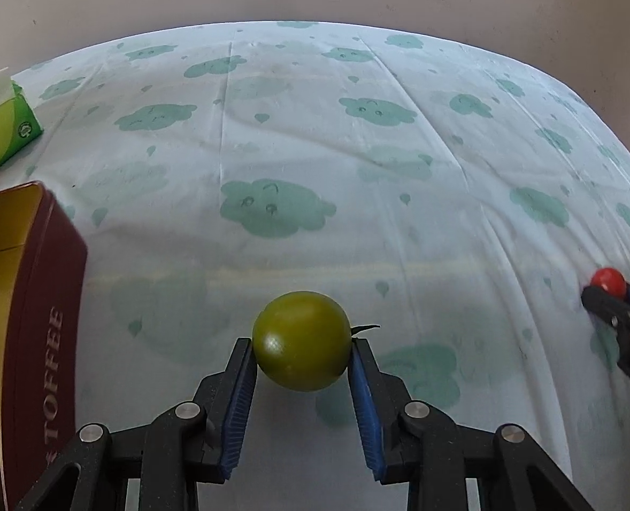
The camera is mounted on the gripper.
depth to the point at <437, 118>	267 millimetres
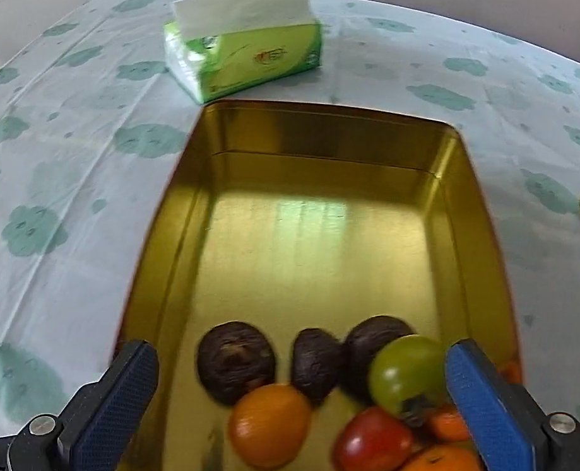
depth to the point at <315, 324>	208 millimetres
